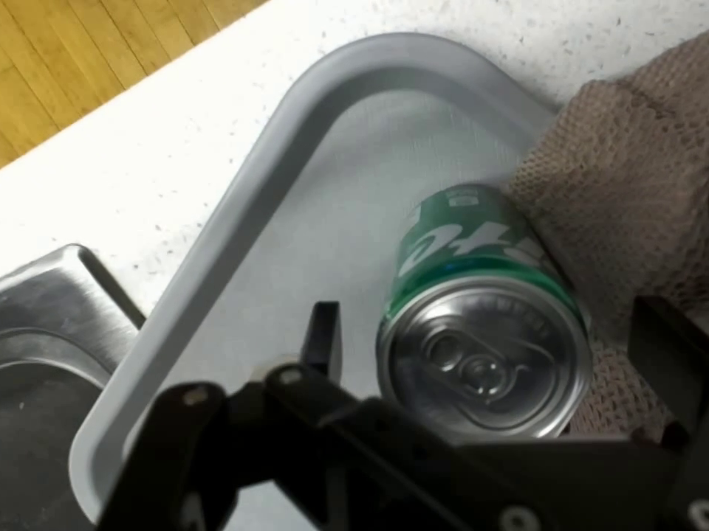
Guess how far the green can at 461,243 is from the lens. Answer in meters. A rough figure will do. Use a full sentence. The green can at 461,243 has a depth from the camera of 0.15 meters.
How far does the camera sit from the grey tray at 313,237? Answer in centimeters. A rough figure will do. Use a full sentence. The depth of the grey tray at 313,237 is 24 centimeters.
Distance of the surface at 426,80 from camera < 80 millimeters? No
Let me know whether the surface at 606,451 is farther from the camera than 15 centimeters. No
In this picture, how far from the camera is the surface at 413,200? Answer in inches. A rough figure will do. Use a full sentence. From the viewpoint of this photo, the surface at 413,200 is 9 inches away.
